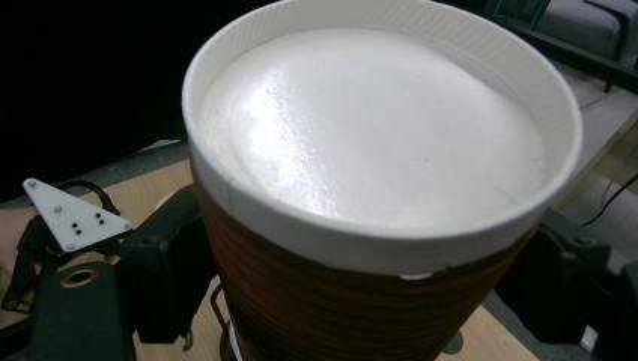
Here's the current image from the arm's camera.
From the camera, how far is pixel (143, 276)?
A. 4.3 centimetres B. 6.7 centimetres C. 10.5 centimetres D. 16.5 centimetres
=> B
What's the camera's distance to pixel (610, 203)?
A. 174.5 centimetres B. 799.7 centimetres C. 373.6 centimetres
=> A
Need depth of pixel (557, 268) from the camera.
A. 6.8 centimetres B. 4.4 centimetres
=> A
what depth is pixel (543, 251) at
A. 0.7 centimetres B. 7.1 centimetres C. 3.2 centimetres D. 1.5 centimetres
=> B
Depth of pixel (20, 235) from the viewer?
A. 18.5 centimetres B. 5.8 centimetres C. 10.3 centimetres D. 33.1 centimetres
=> D
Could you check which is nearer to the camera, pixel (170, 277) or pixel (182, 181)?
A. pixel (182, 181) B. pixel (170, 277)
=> B
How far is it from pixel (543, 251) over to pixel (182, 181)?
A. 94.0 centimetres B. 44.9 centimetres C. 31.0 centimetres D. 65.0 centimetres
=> D
